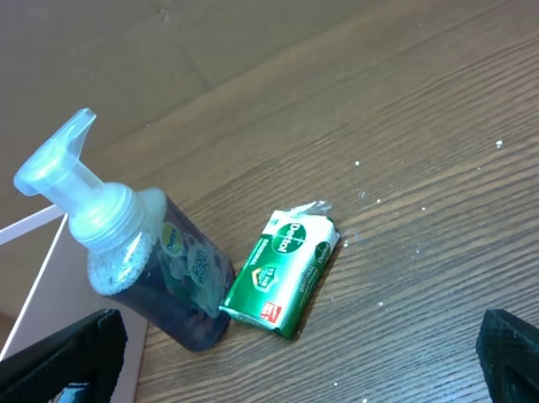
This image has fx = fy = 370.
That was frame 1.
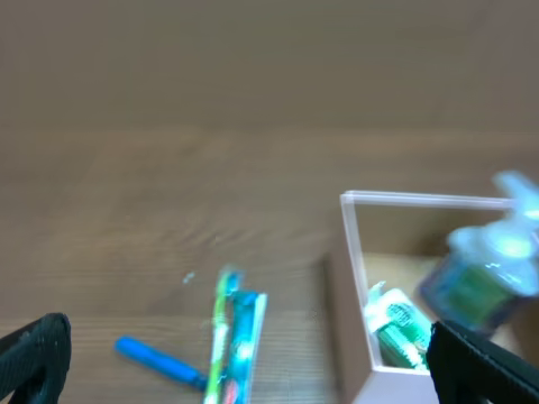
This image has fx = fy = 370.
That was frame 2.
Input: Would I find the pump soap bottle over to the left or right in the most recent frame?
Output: right
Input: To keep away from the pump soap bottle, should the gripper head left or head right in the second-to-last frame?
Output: right
